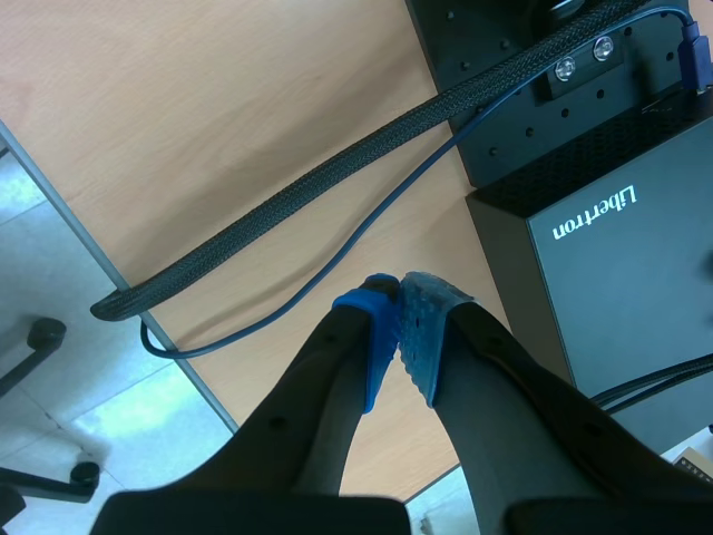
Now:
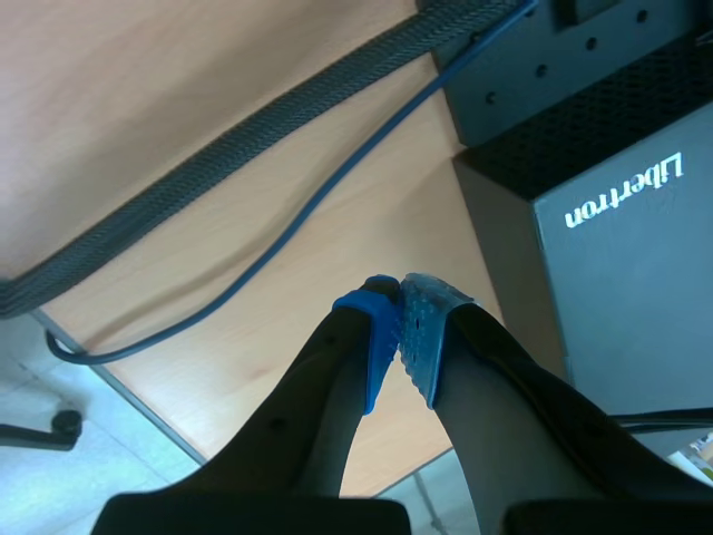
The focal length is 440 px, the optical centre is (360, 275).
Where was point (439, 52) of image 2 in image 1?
[454, 120]
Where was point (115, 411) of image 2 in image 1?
[132, 463]
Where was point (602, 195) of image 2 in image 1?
[578, 215]
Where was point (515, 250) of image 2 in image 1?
[517, 262]
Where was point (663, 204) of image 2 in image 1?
[626, 223]
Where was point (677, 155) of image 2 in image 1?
[631, 186]
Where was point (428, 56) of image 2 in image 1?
[446, 122]
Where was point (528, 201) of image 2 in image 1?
[524, 219]
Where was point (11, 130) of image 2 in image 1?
[153, 175]
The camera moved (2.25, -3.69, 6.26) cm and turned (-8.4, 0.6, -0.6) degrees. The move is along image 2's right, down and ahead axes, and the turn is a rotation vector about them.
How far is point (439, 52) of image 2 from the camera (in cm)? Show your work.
In image 1: (454, 120)
Lens distortion: small
Corrected for the turn = (454, 120) rotated by (8.4, -0.6, 0.6) degrees = (457, 44)
Disparity in x = 457 - 439 = 18 px
Pixels from centre = 457 - 360 = 97 px
Depth = (focal length * move right - pixels from centre * move ahead) / disparity = (440 * 2.25 - 97 * 6.26) / 18 = (990 - 607.22) / 18 = 382.78 / 18 = 21.3 cm
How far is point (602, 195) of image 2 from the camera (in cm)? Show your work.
In image 1: (578, 215)
Lens distortion: small
Corrected for the turn = (578, 215) rotated by (8.4, -0.6, 0.6) degrees = (580, 150)
Disparity in y = 150 - 195 = -45 px
Pixels from centre = 150 - 275 = -125 px
Depth = (focal length * move down - pixels from centre * move ahead) / disparity = (440 * (-3.69) - (-125) * 6.26) / (-45) = (-1623.6 - (-782.5)) / (-45) = -841.1 / (-45) = 18.7 cm
